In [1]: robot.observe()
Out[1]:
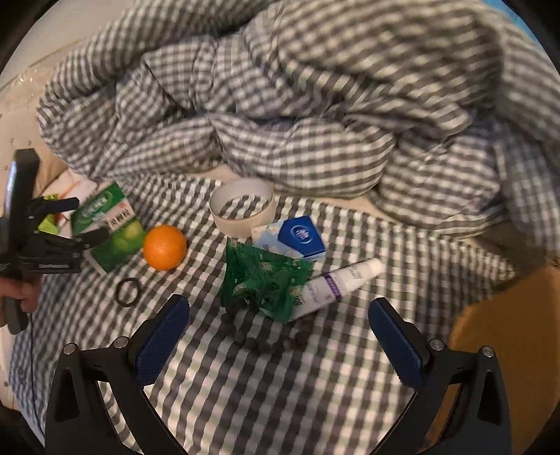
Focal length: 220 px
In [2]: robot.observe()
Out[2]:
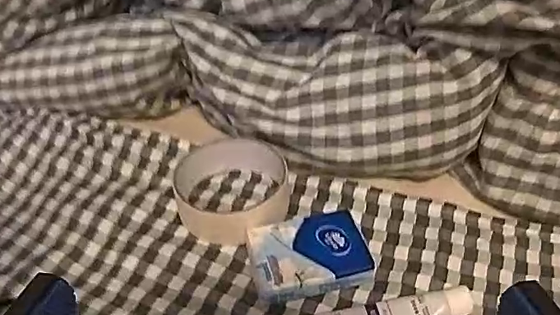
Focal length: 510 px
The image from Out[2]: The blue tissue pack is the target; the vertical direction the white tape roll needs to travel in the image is down.
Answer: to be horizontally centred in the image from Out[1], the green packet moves right.
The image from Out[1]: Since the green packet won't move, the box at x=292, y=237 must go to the left in the image to meet it.
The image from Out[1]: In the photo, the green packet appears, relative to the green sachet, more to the left.
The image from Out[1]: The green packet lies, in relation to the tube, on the left side of it in the image.
